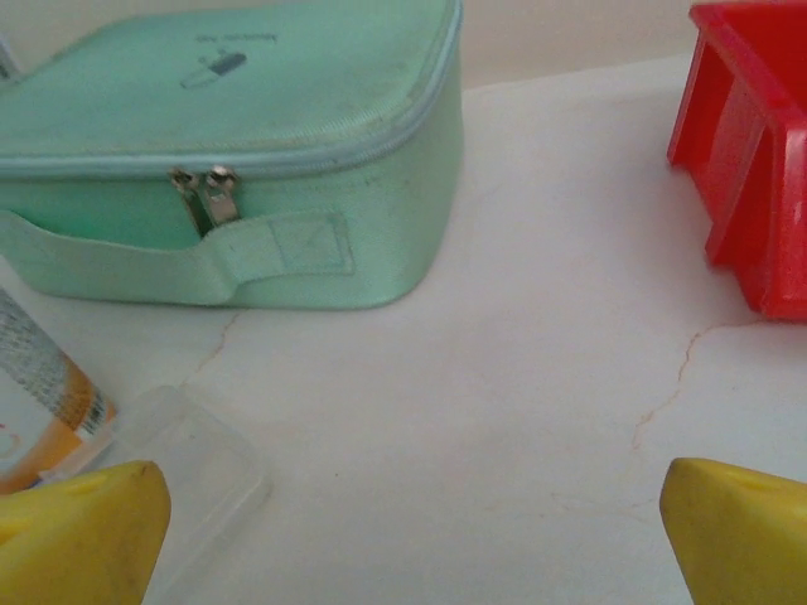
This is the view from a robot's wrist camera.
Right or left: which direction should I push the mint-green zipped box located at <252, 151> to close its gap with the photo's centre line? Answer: Right.
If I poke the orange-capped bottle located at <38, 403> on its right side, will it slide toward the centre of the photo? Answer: No.
